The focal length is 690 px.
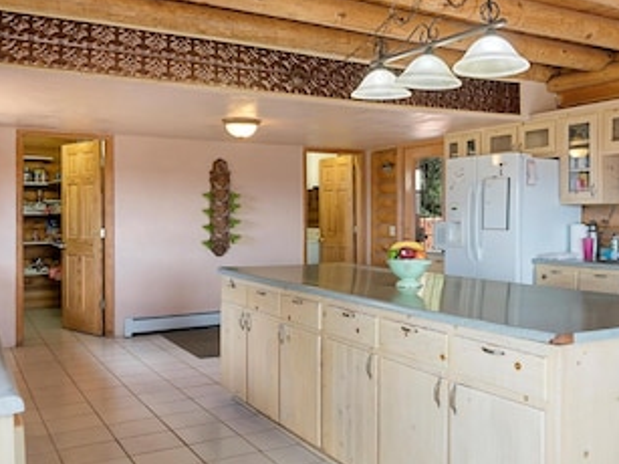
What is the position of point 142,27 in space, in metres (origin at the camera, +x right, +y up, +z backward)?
(-0.94, 1.17, -4.05)

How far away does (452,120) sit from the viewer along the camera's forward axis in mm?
5990

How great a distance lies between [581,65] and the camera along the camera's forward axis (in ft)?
17.2

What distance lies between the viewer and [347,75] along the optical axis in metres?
4.97

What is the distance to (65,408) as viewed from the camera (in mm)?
4758

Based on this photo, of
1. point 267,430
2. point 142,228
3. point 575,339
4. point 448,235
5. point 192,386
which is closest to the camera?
point 575,339

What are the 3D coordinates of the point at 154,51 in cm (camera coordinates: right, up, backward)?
(-93, 110, -431)

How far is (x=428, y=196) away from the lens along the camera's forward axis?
7.85 meters

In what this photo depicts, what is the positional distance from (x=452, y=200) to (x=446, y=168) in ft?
1.16

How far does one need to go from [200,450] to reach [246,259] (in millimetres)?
4399

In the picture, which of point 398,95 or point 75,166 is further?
point 75,166

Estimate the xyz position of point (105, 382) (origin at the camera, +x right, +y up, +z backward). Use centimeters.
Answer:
(-150, -112, -546)

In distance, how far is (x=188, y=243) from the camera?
25.6 feet

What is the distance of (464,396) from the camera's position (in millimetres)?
2514

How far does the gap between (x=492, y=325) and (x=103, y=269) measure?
18.9ft

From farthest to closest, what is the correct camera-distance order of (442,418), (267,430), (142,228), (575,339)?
(142,228) > (267,430) > (442,418) > (575,339)

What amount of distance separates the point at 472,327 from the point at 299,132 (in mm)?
4857

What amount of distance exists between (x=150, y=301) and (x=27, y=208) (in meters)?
2.73

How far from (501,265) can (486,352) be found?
3364 mm

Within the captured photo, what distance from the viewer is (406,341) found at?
9.31ft

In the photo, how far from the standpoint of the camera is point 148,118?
19.8 feet

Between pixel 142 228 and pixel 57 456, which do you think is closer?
pixel 57 456
